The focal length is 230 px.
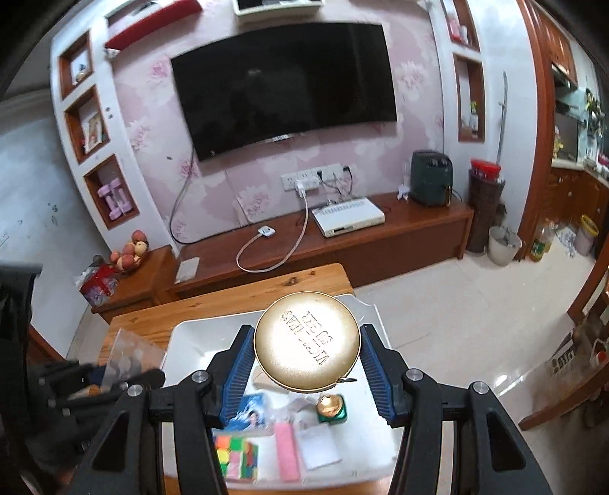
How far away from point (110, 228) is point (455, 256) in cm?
213.2

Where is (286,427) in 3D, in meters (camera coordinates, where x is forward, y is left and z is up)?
(0.249, 0.027, -0.200)

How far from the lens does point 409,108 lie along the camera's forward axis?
1036 mm

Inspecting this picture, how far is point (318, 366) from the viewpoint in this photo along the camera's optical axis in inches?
3.89

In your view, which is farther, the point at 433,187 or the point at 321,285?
the point at 433,187

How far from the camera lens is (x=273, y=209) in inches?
51.49

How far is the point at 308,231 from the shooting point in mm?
1169

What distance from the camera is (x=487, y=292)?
108.1 cm

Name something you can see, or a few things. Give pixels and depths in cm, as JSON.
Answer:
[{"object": "white packet", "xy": [317, 444], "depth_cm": 22.4}, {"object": "blue packet", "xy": [251, 410], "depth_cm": 26.3}, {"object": "round gold tin", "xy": [308, 345], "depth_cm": 10.4}, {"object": "gold cap", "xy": [331, 407], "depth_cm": 24.6}, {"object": "pink bar", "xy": [285, 449], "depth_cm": 22.5}, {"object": "colour cube", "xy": [235, 459], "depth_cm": 19.5}]

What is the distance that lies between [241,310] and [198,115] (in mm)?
974

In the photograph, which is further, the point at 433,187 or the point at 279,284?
the point at 433,187

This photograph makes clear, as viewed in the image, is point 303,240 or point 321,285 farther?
point 303,240

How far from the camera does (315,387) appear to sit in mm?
96

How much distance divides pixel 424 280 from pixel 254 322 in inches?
46.83

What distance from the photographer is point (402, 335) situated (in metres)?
1.030

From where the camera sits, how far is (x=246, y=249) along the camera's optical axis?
3.757 feet

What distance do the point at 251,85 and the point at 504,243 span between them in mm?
1748

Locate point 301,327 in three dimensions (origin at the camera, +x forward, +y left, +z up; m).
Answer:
(0.109, 0.003, -0.028)
